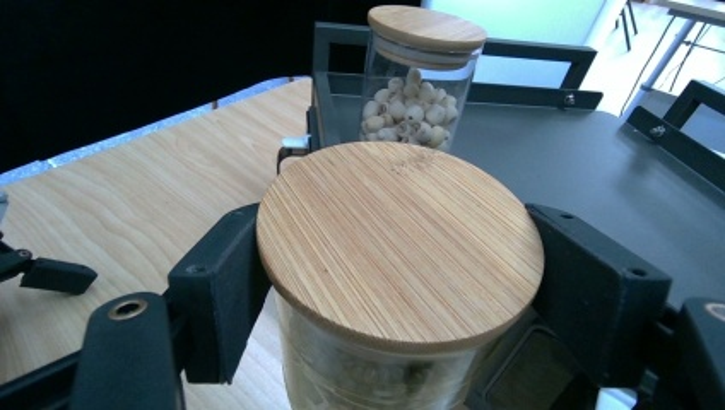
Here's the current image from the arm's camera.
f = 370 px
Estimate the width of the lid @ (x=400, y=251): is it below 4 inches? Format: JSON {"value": true}
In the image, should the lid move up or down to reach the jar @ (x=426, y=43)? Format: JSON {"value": "up"}
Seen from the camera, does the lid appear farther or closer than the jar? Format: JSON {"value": "closer"}
